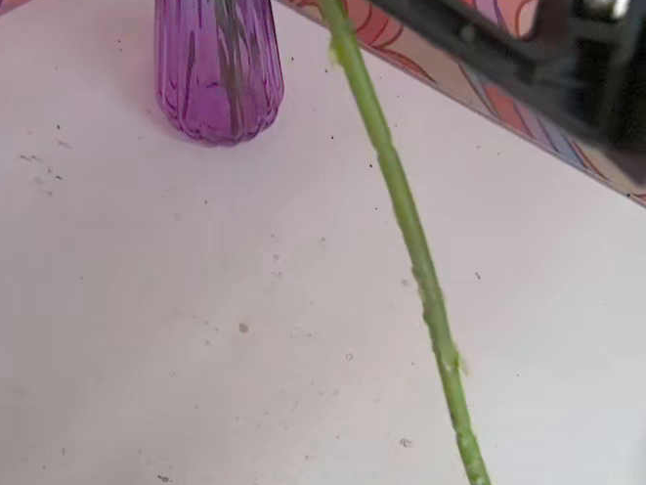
Query: Check whether the spot at pixel (291, 474) lies at a greater depth than the spot at pixel (85, 177). (yes/no)
Result: no
Query: how far away is the spot at pixel (87, 125) from the camera in this shot
Result: 0.58 m
Query: How far is the spot at pixel (201, 57) from where the picture was taken?
Result: 0.53 m
Query: Verify: the spot at pixel (254, 380) has smaller depth from the camera than the spot at pixel (563, 261). (yes/no)
Result: yes
Query: What is the Euclidean distance between the spot at pixel (87, 125) and the spot at pixel (254, 380)?
Result: 0.27 m
Query: From the spot at pixel (563, 261), how far is the spot at pixel (291, 474)?
Result: 0.28 m
